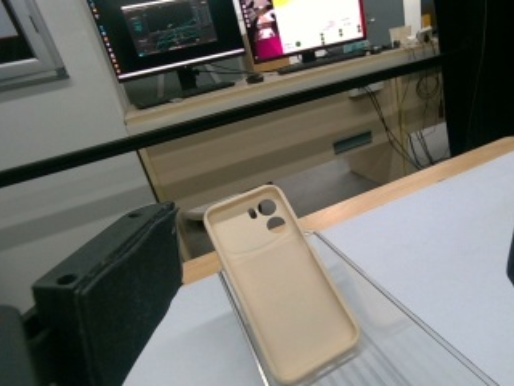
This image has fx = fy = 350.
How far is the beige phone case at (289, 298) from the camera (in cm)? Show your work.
Real span ≈ 17.1 cm
Edges: (238, 196), (323, 366)
Span in pixels = √((323 − 238)² + (366 − 196)²) = 190 px
Distance from the camera = focal length × real span / span in pixels = 350 × 17.1 / 190 = 31.5 cm
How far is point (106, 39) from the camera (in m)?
1.522
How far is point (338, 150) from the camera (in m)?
1.691
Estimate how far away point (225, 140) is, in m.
1.451
